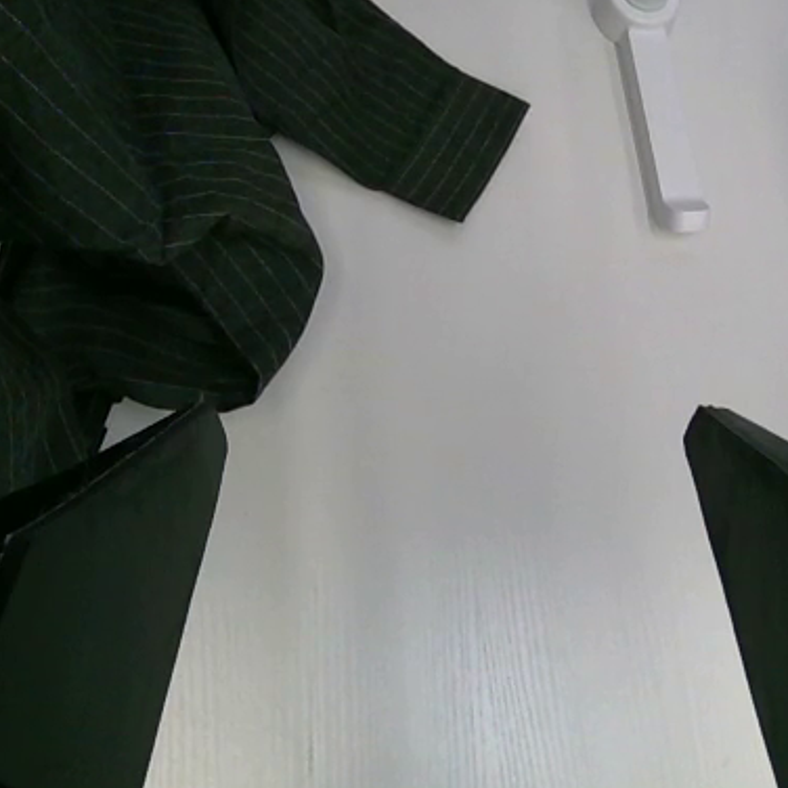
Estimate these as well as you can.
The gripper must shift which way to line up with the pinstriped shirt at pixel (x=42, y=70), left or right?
left
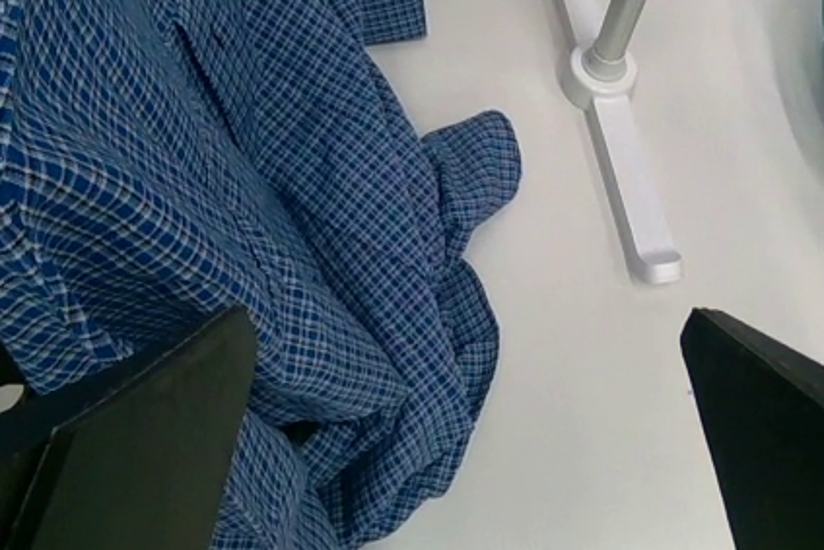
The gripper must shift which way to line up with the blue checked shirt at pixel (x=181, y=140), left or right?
left
